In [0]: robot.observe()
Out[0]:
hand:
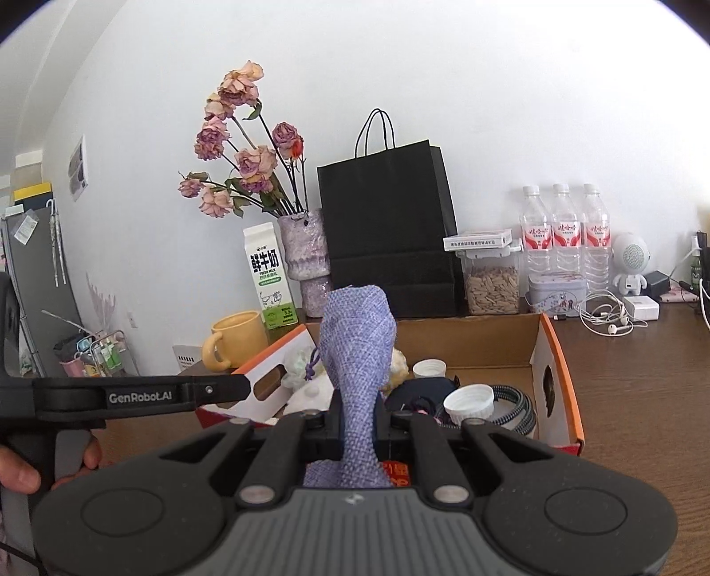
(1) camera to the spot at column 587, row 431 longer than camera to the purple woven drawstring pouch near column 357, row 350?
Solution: Yes.
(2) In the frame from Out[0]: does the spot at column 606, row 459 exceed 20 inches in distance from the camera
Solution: No.
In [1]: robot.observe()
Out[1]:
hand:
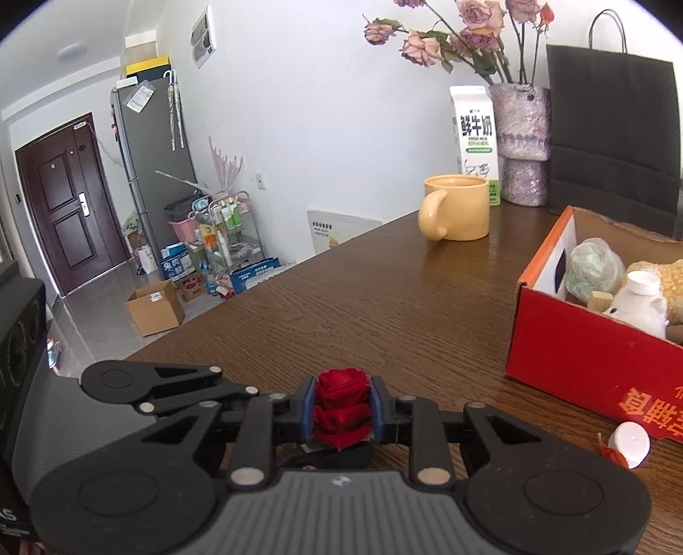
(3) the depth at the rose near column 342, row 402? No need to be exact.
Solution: That's 5 inches.
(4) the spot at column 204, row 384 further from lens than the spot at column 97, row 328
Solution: No.
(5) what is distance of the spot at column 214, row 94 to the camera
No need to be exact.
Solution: That's 57 inches.
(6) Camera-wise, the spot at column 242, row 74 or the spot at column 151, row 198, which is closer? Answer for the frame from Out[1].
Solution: The spot at column 242, row 74, it seems.
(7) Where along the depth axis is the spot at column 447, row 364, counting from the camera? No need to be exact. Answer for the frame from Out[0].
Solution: 16 inches from the camera.
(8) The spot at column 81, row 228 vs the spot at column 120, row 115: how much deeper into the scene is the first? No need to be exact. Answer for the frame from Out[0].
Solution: The gap is 20 inches.
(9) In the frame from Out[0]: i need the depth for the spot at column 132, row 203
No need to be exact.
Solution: Approximately 45 inches.
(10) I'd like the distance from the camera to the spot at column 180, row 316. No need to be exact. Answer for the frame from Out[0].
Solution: Roughly 48 inches.
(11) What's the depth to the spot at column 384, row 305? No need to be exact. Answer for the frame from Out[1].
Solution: 12 inches.
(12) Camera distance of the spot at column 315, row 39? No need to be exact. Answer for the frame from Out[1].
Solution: Maybe 31 inches.
